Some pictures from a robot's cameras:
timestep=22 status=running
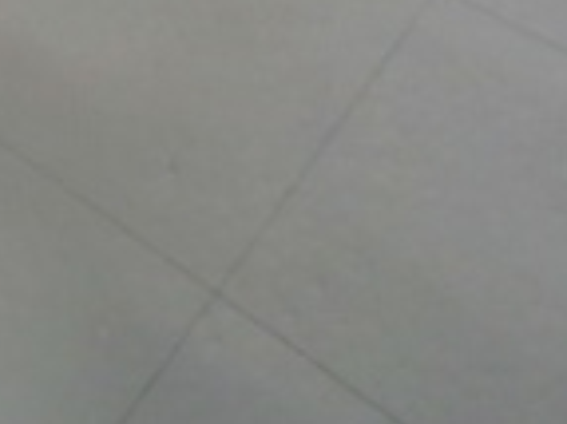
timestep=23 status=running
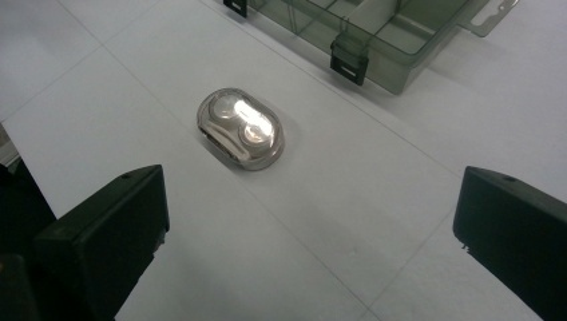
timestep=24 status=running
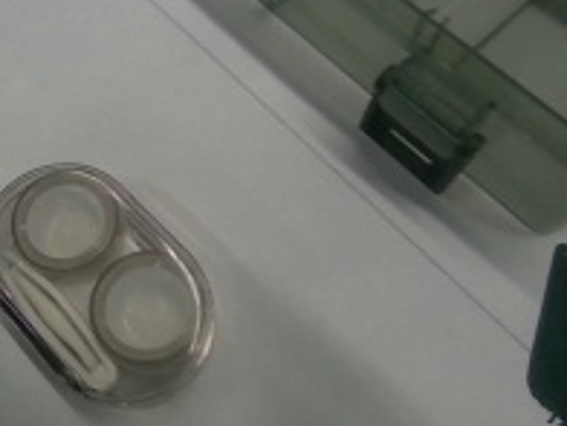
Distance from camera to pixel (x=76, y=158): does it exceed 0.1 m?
Yes.

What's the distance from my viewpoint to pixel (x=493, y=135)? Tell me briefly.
Around 0.147 m.

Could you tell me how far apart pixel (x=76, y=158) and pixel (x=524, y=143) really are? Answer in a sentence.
The distance is about 0.110 m.

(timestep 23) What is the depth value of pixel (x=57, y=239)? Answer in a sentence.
I'd say 0.054 m.

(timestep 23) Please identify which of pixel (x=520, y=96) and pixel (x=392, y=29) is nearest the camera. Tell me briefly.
Closer: pixel (x=520, y=96)

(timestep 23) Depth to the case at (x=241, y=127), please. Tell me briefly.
Somewhere near 0.189 m.

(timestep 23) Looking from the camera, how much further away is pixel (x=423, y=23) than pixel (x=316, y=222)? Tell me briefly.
0.041 m, approximately.

